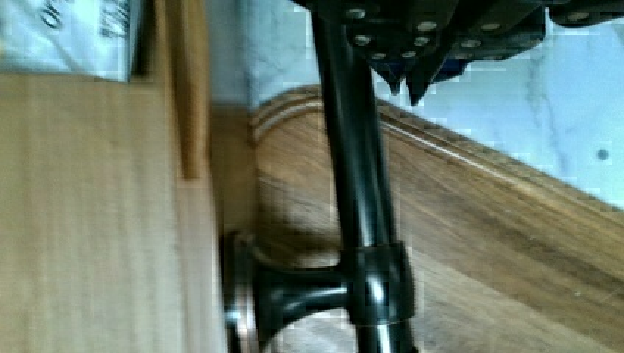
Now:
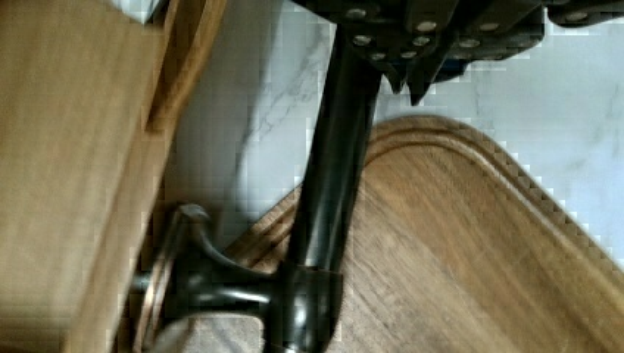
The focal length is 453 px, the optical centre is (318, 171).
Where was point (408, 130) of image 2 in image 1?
[276, 107]
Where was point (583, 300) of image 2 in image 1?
[487, 201]
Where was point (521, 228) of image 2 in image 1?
[409, 158]
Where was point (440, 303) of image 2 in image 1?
hidden
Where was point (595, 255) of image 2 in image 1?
[484, 156]
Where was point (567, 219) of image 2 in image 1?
[448, 134]
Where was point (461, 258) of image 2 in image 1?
hidden
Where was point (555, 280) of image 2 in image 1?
[455, 192]
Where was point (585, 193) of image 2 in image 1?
[460, 103]
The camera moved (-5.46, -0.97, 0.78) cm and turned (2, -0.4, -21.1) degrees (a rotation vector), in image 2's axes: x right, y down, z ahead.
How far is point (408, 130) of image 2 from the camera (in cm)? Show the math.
In image 1: (276, 107)
Lens distortion: small
Without the rotation = (276, 107) rotated by (-2, 0.4, 21.1) degrees = (302, 113)
Parallax in x = 302 - 408 = -106 px
Pixels from centre = 302 - 318 = -16 px
Depth = (focal length × move right - pixels from centre × move ahead) / parallax = (453 × (-5.46) - (-16) × 0.78) / (-106) = (-2473.38 - (-12.48)) / (-106) = -2460.9 / (-106) = 23.2 cm
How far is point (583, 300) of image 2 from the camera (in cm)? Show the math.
In image 1: (487, 201)
Lens distortion: small
Without the rotation = (487, 201) rotated by (-2, 0.4, 21.1) degrees = (466, 277)
Parallax in x = 466 - 583 = -117 px
Pixels from centre = 466 - 318 = 148 px
Depth = (focal length × move right - pixels from centre × move ahead) / parallax = (453 × (-5.46) - 148 × 0.78) / (-117) = (-2473.38 - 115.44) / (-117) = -2588.82 / (-117) = 22.1 cm
